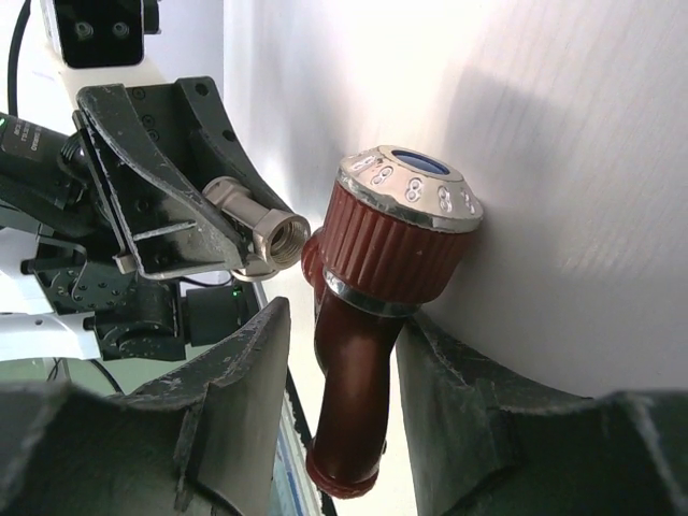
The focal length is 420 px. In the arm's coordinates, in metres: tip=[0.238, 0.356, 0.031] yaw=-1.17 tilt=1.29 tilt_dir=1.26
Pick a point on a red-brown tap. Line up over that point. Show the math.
Red-brown tap: pixel (404, 214)
Spot straight below the gripper: (400, 297)
Gap right in the picture ≈ 0.052 m
Gap up in the picture ≈ 0.039 m
Picture right, in the arm's axes = (cos(yaw), sin(yaw)) = (cos(-1.17), sin(-1.17)) = (0.390, -0.921)
Picture up, in the arm's axes = (-sin(yaw), cos(yaw)) = (0.921, 0.390)
Move = gap right · picture right + gap up · picture up = 0.052 · (0.390, -0.921) + 0.039 · (0.921, 0.390) = (0.056, -0.033) m
Target = tip + move = (0.238, 0.356) + (0.056, -0.033) = (0.294, 0.323) m
Distance to move = √(0.056² + (-0.033)²) = 0.065 m
Lined up before the move (within 0.02 m)? 0.065 ≥ 0.02, so no
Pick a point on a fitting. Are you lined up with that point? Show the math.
Fitting: pixel (281, 231)
Spot straight below the gripper: (400, 297)
Gap right in the picture ≈ -0.043 m
Gap up in the picture ≈ 0.021 m
Picture right, in the arm's axes = (cos(yaw), sin(yaw)) = (cos(-1.17), sin(-1.17)) = (0.390, -0.921)
Picture up, in the arm's axes = (-sin(yaw), cos(yaw)) = (0.921, 0.390)
Move = gap right · picture right + gap up · picture up = -0.043 · (0.390, -0.921) + 0.021 · (0.921, 0.390) = (0.003, 0.048) m
Target = tip + move = (0.238, 0.356) + (0.003, 0.048) = (0.241, 0.404) m
Distance to move = √(0.003² + 0.048²) = 0.048 m
Lined up (within 0.02 m)? 0.048 ≥ 0.02, so no
